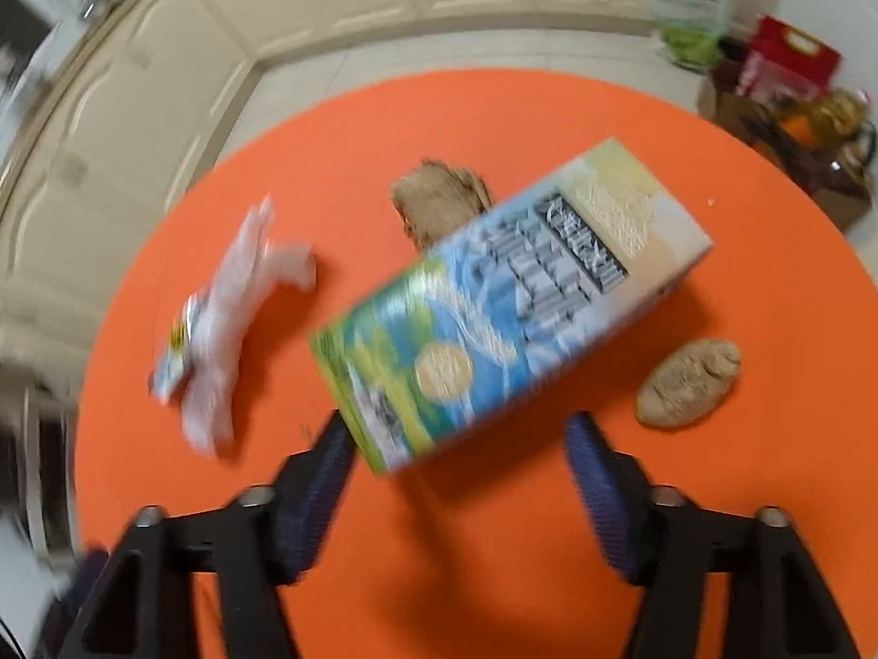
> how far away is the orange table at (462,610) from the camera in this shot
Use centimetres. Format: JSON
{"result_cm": 11.1}
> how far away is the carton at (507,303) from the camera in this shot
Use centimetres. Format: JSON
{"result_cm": 9.7}
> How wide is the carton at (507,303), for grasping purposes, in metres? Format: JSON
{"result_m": 0.045}
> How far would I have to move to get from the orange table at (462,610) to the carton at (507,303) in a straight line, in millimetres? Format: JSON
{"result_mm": 107}
